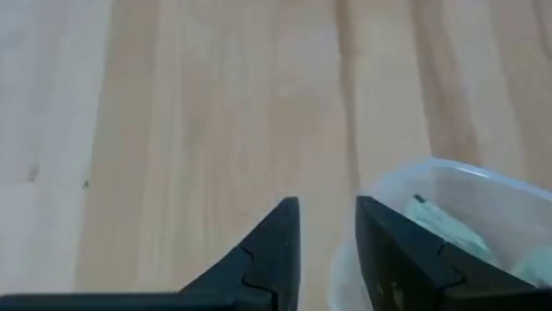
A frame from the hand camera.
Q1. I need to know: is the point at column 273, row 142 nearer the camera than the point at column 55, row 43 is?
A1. Yes

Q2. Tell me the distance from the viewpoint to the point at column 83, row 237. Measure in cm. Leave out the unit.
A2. 26.3

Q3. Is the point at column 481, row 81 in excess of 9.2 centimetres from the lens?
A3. Yes

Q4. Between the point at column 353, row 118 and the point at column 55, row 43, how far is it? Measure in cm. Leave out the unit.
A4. 26.8

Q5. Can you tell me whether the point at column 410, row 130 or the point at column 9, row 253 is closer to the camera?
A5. point at column 410, row 130

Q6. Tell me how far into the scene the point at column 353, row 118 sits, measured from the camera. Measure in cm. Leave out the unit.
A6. 23.0

